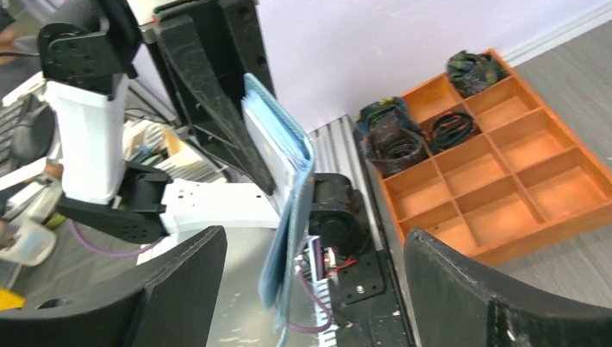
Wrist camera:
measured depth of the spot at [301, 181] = 20 cm
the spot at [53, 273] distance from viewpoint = 289 cm
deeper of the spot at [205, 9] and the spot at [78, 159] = the spot at [78, 159]
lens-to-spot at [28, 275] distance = 312 cm
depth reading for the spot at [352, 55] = 71 cm
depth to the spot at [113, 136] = 40 cm
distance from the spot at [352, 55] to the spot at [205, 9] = 51 cm
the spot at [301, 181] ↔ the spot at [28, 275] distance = 381 cm
